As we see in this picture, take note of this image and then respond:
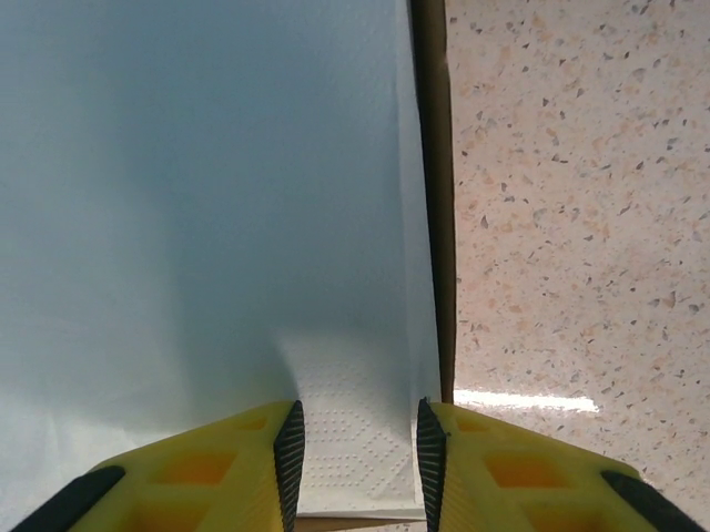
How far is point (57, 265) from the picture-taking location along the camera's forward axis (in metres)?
0.095

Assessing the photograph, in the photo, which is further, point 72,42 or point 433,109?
point 433,109

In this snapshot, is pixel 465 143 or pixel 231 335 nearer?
pixel 231 335

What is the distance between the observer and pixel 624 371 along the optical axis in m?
0.158

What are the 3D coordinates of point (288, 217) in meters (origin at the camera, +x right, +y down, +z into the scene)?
(-0.014, -0.010, 0.089)

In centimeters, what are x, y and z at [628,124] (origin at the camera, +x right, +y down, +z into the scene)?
(8.2, -4.2, 12.9)

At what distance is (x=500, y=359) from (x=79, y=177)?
14.0 cm

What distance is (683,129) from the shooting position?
0.425 ft

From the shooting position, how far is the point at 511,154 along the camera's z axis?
0.132 metres

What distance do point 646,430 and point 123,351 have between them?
18.6 cm

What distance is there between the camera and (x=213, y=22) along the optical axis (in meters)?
0.082

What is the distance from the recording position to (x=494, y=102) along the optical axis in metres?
0.127

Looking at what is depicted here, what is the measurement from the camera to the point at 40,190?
0.301 feet

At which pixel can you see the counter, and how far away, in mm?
(577, 222), 139 mm

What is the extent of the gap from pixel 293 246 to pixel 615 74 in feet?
0.354

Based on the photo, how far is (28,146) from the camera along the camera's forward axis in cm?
9.0

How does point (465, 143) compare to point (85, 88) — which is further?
point (465, 143)

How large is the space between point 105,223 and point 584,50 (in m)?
0.134
